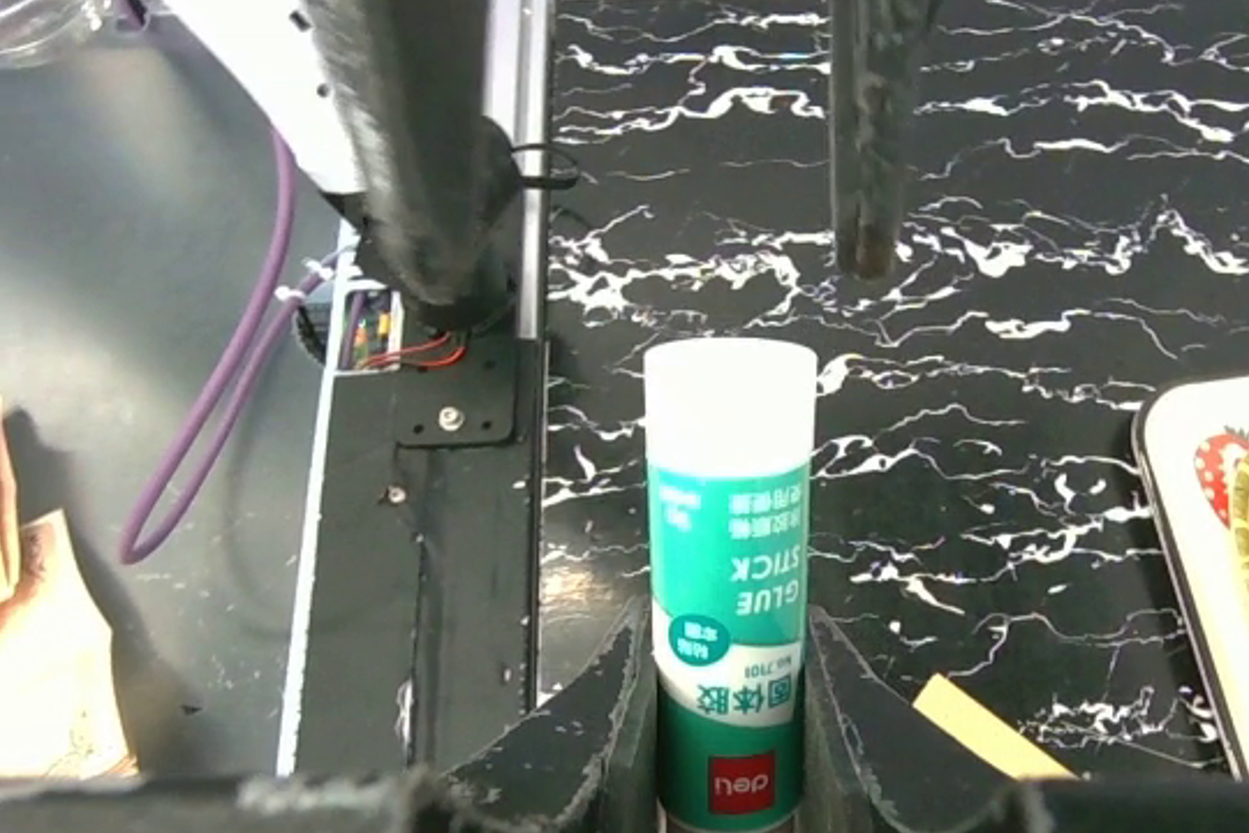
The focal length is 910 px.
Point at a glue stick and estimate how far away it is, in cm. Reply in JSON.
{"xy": [729, 401], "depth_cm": 9.7}
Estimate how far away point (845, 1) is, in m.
0.08
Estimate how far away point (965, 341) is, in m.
0.56
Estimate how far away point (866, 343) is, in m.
0.56
